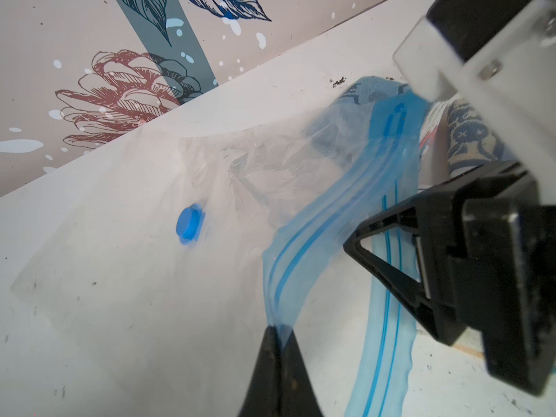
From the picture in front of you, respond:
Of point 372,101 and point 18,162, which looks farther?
point 18,162

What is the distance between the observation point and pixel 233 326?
260 millimetres

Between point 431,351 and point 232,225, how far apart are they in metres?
0.243

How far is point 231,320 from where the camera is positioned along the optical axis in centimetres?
26.3

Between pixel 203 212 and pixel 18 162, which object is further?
pixel 18 162

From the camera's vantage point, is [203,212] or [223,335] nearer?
[223,335]

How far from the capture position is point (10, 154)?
0.421m

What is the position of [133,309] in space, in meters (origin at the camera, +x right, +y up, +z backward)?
(-0.176, -0.115, -0.291)

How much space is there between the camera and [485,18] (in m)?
0.086

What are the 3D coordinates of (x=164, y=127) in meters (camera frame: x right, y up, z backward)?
(-0.210, 0.141, -0.434)

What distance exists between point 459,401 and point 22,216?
2.088 ft

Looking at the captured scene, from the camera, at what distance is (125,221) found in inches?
13.92

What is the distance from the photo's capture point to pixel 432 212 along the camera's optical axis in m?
0.098

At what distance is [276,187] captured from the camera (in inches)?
12.92

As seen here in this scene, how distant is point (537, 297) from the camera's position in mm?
80

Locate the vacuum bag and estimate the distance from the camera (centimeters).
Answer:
(125, 235), 34.3 centimeters

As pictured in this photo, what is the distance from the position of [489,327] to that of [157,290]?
0.313 metres

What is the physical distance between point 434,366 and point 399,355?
28 millimetres
